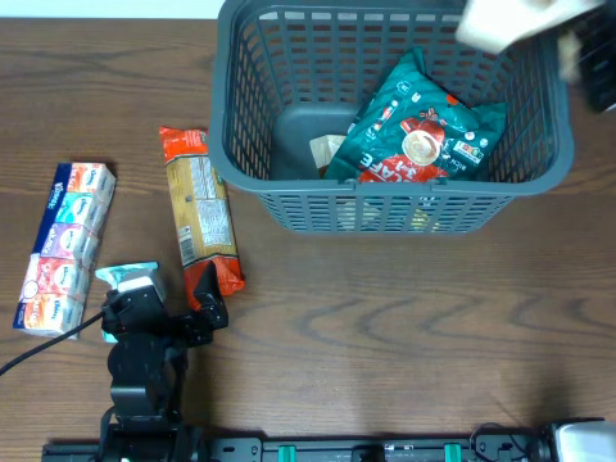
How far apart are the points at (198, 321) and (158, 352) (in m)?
0.108
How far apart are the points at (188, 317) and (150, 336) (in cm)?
8.8
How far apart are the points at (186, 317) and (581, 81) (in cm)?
49.8
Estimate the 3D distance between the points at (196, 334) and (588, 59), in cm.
53.3
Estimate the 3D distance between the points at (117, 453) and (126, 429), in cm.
3.9
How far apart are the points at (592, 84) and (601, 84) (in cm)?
0.9
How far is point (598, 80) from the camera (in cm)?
48.9
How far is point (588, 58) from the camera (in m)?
0.471
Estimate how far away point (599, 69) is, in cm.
48.3
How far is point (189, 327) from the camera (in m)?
0.716
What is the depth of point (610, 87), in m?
0.498
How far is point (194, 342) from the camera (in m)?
0.741
